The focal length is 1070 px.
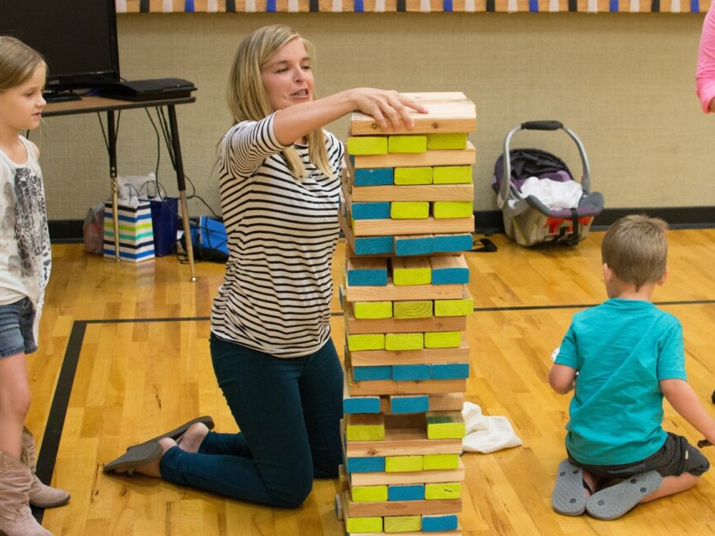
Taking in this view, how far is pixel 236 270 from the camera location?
268 cm

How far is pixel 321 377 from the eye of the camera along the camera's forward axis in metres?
2.84

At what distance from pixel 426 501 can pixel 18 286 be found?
112cm

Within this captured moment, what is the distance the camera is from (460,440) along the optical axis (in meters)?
2.50

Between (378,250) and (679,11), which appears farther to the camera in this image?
(679,11)

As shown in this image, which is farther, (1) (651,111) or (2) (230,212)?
(1) (651,111)

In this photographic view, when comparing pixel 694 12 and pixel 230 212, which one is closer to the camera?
pixel 230 212

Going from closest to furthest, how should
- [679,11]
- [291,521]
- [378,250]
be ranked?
[378,250]
[291,521]
[679,11]

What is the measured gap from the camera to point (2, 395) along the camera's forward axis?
2.60 meters

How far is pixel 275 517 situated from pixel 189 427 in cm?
42

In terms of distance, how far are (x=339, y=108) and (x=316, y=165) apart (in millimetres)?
477

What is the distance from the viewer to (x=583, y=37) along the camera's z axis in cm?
546

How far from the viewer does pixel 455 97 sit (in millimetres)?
2429

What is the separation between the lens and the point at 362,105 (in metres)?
2.16

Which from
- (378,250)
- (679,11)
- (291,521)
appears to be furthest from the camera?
(679,11)

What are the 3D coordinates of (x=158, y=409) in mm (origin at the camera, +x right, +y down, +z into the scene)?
(-640, 456, 3420)

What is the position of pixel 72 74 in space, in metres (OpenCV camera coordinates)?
(-1.21, -0.83, 4.54)

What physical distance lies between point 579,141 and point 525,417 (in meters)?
2.30

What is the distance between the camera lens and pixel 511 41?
542 cm

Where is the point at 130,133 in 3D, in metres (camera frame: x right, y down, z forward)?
(-1.14, -0.68, 5.35)

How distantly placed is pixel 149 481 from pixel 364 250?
1094 mm

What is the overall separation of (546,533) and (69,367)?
186cm

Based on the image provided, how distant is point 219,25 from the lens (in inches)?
206
